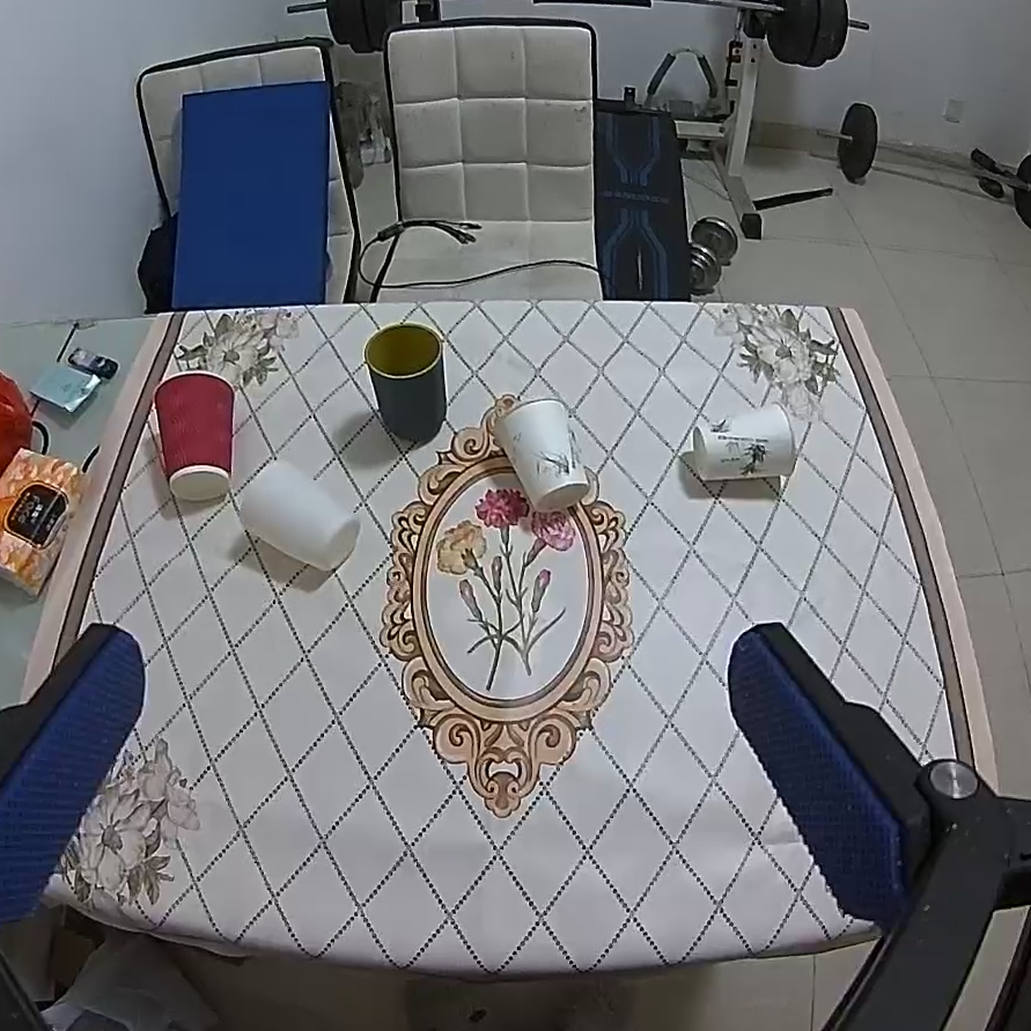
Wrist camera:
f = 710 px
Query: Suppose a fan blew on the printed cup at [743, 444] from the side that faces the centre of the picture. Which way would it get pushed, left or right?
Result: right
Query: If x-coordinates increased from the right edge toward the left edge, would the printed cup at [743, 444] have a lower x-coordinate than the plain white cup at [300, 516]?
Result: yes
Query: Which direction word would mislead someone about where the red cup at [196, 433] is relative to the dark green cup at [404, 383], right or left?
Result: right
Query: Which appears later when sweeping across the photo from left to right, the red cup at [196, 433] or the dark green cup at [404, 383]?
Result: the dark green cup
